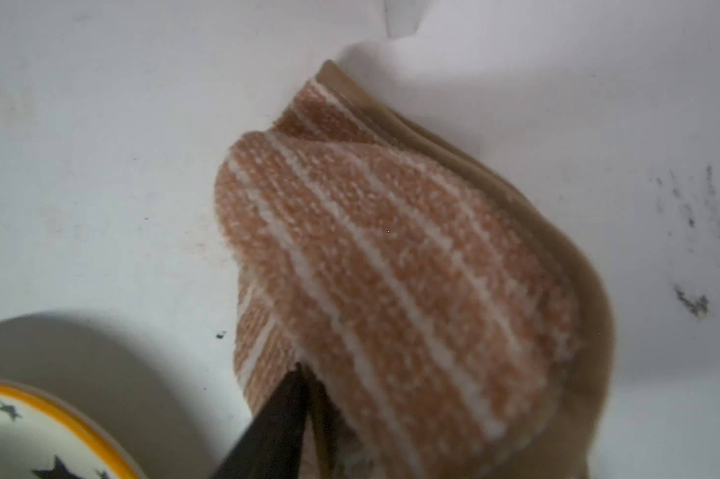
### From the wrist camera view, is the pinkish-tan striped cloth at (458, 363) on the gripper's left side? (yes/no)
no

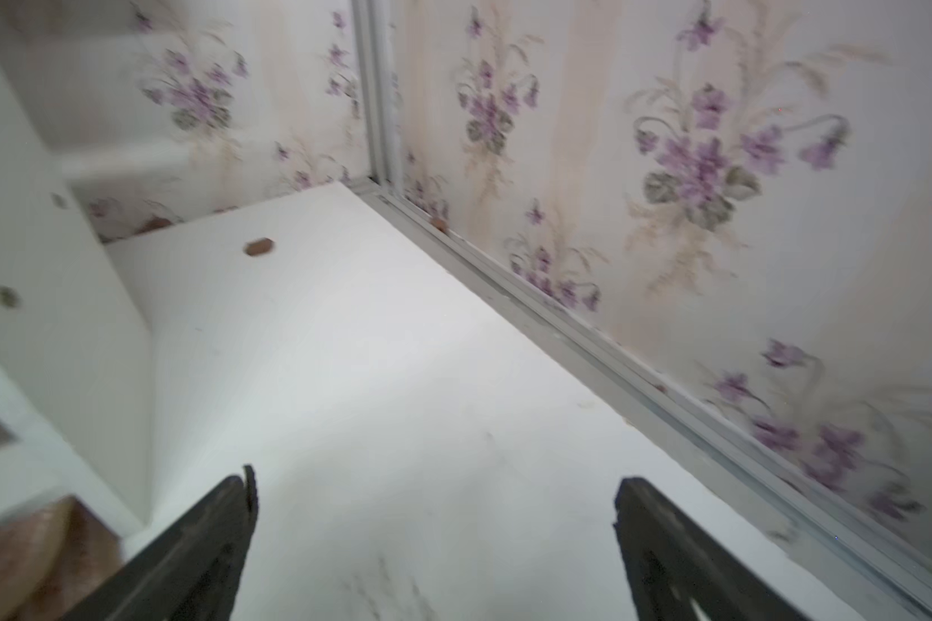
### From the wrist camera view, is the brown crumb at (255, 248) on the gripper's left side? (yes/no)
yes

